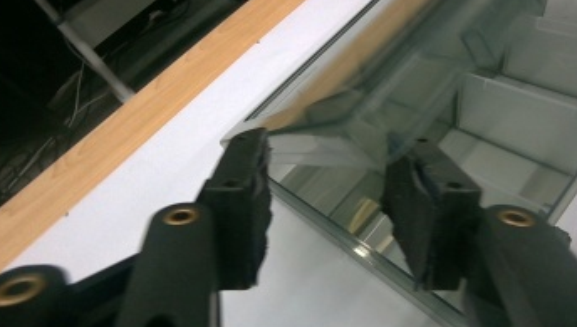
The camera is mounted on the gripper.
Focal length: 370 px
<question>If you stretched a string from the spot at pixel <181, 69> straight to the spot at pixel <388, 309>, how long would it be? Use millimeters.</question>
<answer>They're about 305 mm apart.</answer>
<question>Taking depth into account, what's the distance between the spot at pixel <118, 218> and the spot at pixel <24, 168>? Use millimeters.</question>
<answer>~1623 mm</answer>
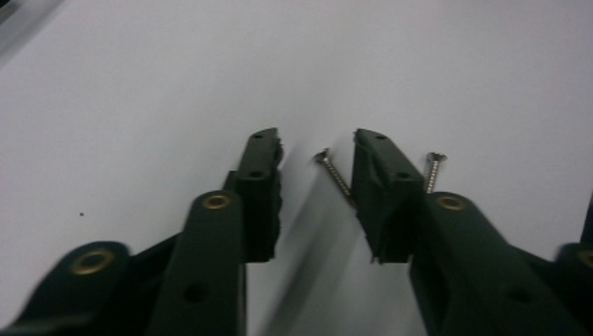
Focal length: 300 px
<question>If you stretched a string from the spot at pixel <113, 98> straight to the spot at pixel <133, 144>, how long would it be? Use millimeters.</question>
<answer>They're about 23 mm apart.</answer>
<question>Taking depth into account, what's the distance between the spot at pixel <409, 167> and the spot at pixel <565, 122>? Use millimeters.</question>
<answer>~91 mm</answer>
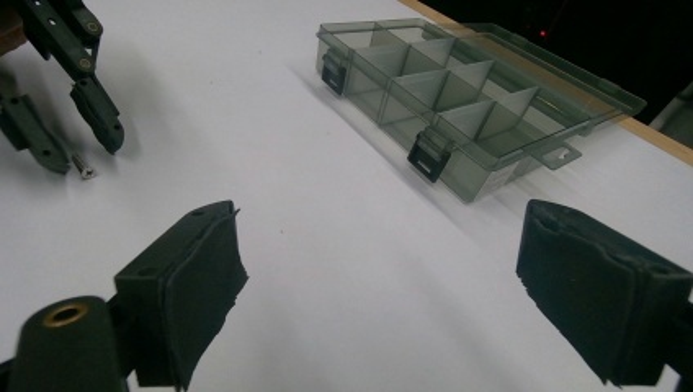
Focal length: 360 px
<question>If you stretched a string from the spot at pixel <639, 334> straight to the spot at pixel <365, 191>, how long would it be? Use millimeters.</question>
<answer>They're about 176 mm apart.</answer>
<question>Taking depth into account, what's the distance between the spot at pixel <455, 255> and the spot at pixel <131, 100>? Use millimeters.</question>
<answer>~247 mm</answer>
